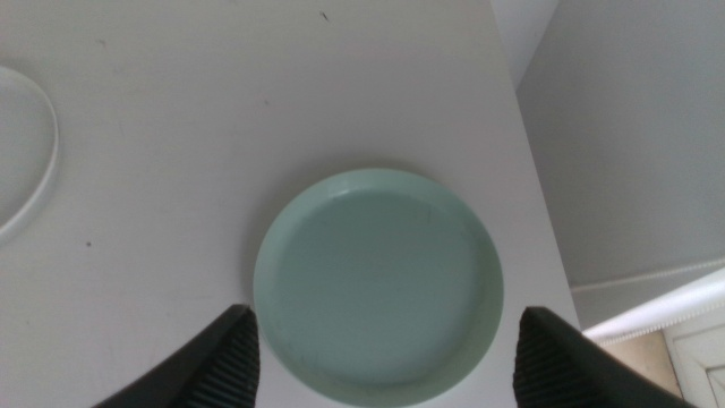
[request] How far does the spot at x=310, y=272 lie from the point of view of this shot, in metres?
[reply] Roughly 0.401 m from the viewpoint.
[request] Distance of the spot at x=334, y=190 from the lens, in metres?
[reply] 0.412 m from the camera.
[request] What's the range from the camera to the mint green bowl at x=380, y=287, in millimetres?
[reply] 398 mm.
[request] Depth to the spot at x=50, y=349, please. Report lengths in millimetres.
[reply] I'd estimate 371 mm.
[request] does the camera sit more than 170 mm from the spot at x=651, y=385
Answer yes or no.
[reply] no
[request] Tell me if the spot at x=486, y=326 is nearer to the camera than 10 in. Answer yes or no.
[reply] no
